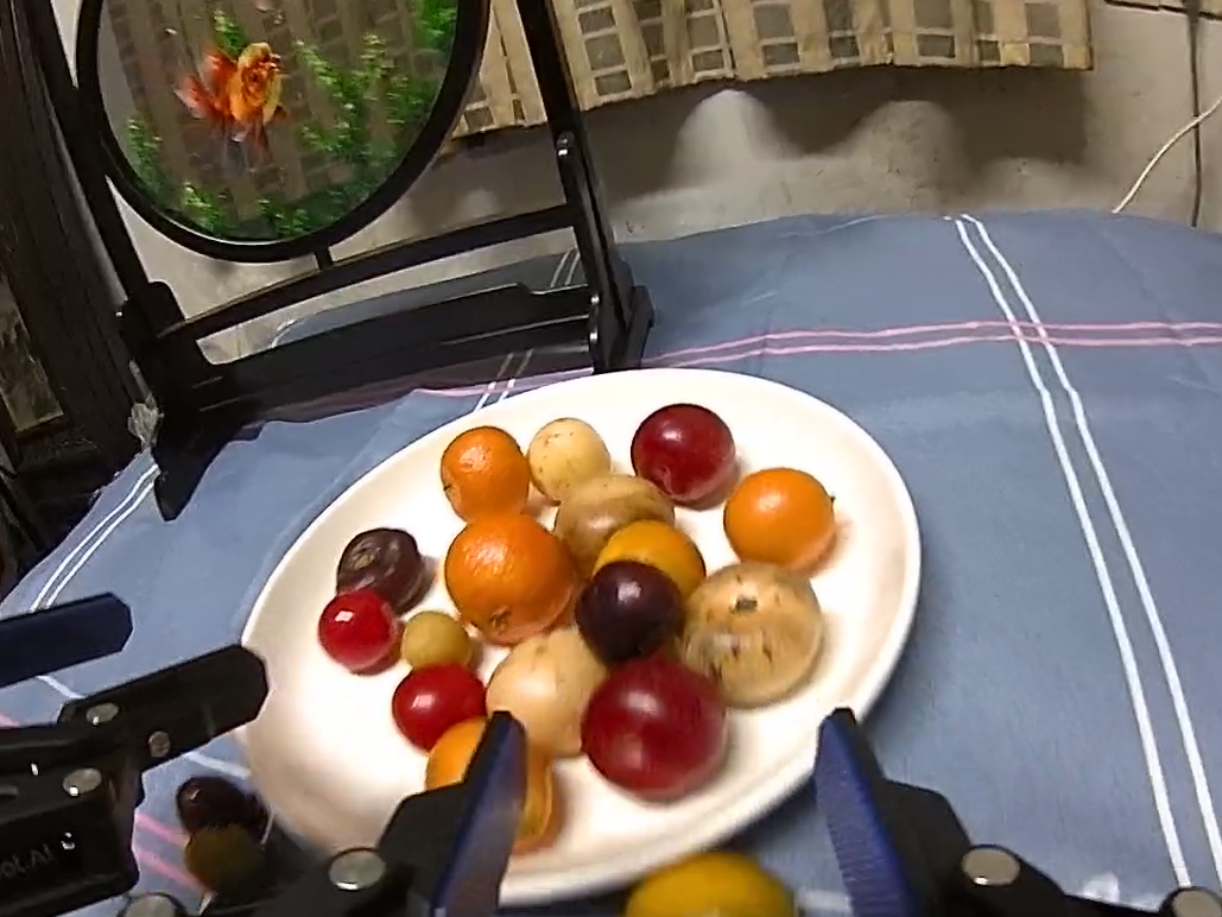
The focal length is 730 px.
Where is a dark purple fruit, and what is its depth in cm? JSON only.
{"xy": [627, 612], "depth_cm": 20.4}
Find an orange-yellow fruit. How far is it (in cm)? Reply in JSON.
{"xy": [508, 575], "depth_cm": 23.8}
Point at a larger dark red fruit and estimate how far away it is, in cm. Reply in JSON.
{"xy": [654, 720], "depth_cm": 18.1}
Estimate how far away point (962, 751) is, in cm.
19.2
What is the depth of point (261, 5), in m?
0.276
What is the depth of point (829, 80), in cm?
80.7
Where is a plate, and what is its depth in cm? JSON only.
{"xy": [330, 763], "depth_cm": 22.8}
